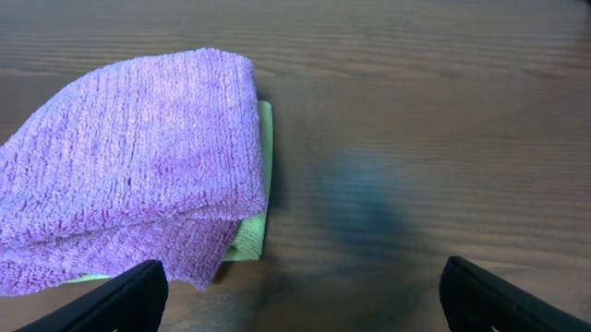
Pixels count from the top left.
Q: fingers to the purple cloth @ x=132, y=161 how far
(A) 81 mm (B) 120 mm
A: (B) 120 mm
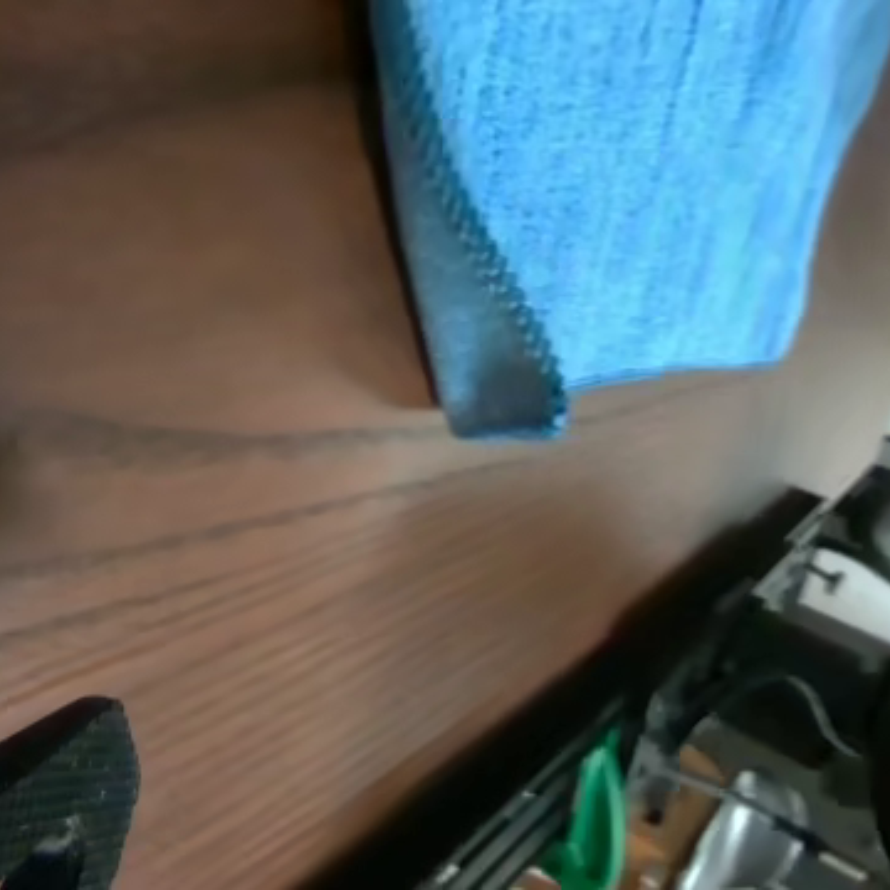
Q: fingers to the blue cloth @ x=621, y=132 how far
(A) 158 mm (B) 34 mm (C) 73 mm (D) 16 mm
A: (A) 158 mm
